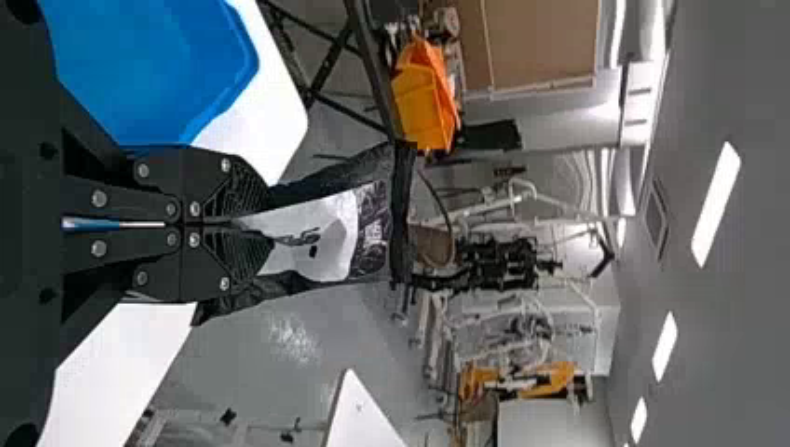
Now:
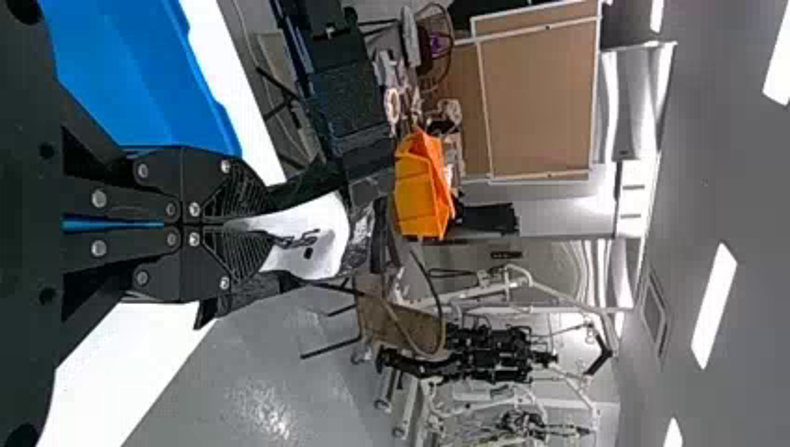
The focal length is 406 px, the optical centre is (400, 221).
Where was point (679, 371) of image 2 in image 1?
[679, 271]
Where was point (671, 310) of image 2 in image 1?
[672, 214]
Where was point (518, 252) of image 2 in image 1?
[521, 167]
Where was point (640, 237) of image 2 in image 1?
[644, 144]
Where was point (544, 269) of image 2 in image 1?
[548, 181]
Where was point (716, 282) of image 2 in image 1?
[718, 184]
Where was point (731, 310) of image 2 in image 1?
[732, 208]
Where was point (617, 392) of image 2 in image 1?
[618, 291]
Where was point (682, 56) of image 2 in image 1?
out of view
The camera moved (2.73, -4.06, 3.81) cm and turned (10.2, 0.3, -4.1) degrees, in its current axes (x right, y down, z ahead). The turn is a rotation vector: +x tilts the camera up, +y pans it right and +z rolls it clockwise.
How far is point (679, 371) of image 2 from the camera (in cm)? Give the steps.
Match in image 1: (679, 271)
Lens distortion: small
Corrected for the turn = (679, 271) rotated by (-10.2, -0.3, 4.1) degrees = (681, 367)
Parallax in y = 367 - 371 = -4 px, too small to triangulate
Depth: about 409.8 cm
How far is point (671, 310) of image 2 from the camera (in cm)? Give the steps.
Match in image 1: (672, 214)
Lens distortion: small
Corrected for the turn = (672, 214) rotated by (-10.2, -0.3, 4.1) degrees = (671, 307)
Parallax in y = 307 - 310 = -3 px, too small to triangulate
Depth: about 419.9 cm
